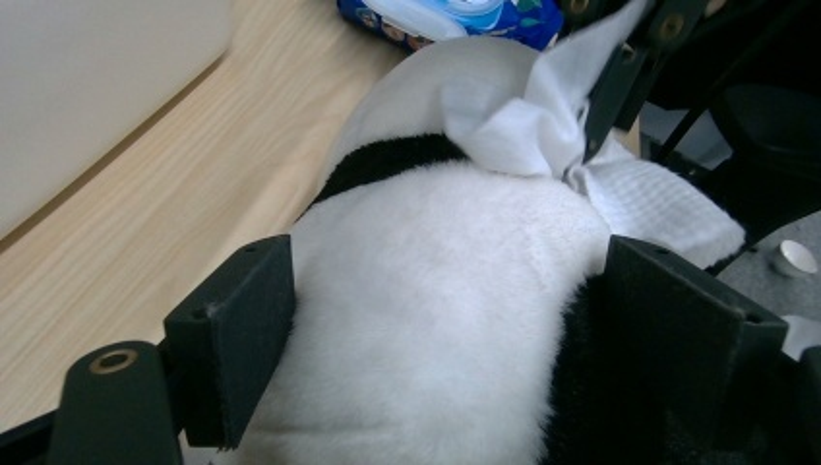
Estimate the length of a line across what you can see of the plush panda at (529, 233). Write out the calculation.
Physical span ≈ 12.2 cm
Opposite edges: (291, 233), (742, 233)
Span in pixels = 742 − 291 = 451 px
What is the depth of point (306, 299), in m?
0.095
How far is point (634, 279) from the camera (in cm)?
8.3
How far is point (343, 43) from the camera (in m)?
0.344
